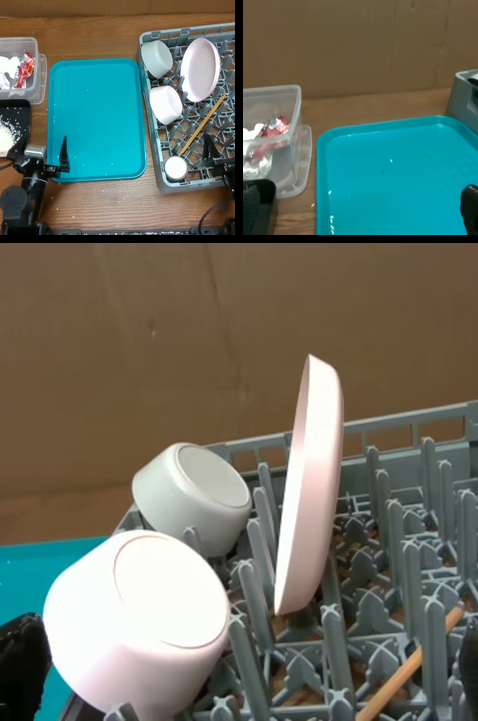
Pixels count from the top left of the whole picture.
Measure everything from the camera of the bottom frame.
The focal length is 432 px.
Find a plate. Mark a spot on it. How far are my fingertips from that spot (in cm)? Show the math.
Where the fingertips would meet: pixel (251, 638), depth ~ 9.5 cm
Plate: pixel (307, 482), depth ~ 23.2 cm
Forward = object depth - fingertip depth = 23.2 - 9.5 = 13.7 cm
Right of the fingertips ~ 3.0 cm
Down from the fingertips ~ -3.3 cm
Total distance = sqrt(forward**2 + right**2 + down**2) = sqrt(13.7**2 + 3.0**2 + (-3.3)**2) = 14.4 cm
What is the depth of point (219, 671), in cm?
29.7
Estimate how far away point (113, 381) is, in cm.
64.2
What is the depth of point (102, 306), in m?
0.591
